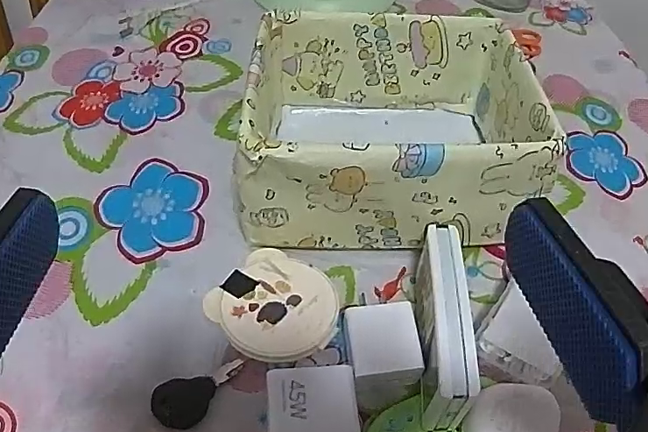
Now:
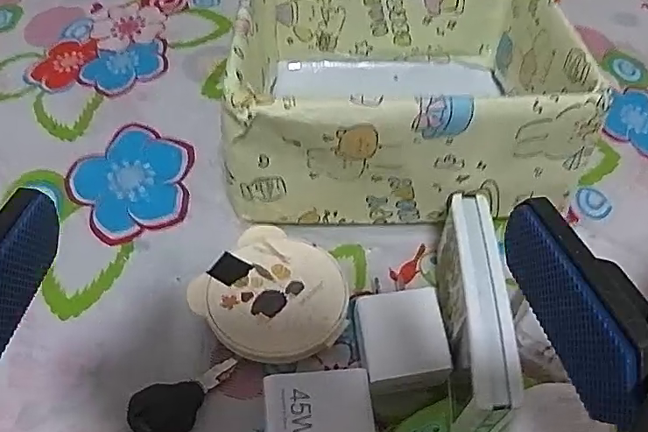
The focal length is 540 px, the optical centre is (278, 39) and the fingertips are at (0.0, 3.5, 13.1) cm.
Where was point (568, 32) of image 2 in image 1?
[535, 87]
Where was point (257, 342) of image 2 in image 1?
[261, 344]
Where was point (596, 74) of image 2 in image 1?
[556, 123]
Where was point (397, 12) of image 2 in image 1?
[388, 65]
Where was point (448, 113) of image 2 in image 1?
[423, 157]
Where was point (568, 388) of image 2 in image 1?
[526, 387]
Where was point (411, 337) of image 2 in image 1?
[390, 342]
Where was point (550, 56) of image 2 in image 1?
[518, 106]
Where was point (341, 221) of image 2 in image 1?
[334, 246]
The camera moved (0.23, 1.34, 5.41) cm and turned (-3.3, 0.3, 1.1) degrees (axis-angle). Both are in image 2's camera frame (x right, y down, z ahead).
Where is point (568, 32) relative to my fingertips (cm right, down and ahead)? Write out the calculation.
Same point in image 1: (535, 87)
Lens distortion: too large to triangulate
Depth by eye ≈ 27.9 cm
Right of the camera ≈ 16.7 cm
Down from the camera ≈ -0.4 cm
Offset = (right, down, depth) - fingertips = (16.7, -0.4, 27.9) - (0.0, 3.5, 13.1) = (16.7, -3.9, 14.8) cm
Between the fingers? no
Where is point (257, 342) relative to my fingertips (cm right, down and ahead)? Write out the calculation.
Same point in image 1: (261, 344)
Lens distortion: too large to triangulate
Depth by eye ≈ 22.9 cm
Right of the camera ≈ -1.0 cm
Down from the camera ≈ 14.5 cm
Offset = (right, down, depth) - fingertips = (-1.0, 14.5, 22.9) - (0.0, 3.5, 13.1) = (-1.0, 11.0, 9.8) cm
Between the fingers? no
